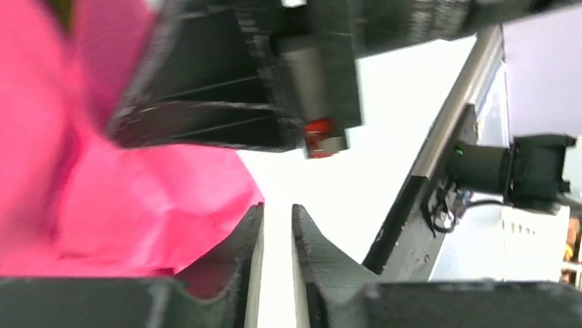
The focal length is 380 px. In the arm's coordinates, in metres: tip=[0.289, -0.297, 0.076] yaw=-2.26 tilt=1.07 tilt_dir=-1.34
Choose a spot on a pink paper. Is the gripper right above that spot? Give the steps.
Pink paper: pixel (64, 203)
Going straight down, the gripper lands at: (178, 194)
Error right in the image ~ -0.054 m
Error up in the image ~ 0.004 m
Image right, in the arm's axes = (cos(yaw), sin(yaw)) = (cos(-2.26), sin(-2.26)) = (-0.636, -0.772)
Image up, in the arm's axes = (-sin(yaw), cos(yaw)) = (0.772, -0.636)
Move = error right * image right + error up * image up = -0.054 * (-0.636, -0.772) + 0.004 * (0.772, -0.636) = (0.037, 0.039) m
Target = tip + move = (0.289, -0.297) + (0.037, 0.039) = (0.326, -0.258) m
Distance to move = sqrt(0.037**2 + 0.039**2) = 0.054 m
Lined up (within 0.02 m)? 0.054 >= 0.02, so no
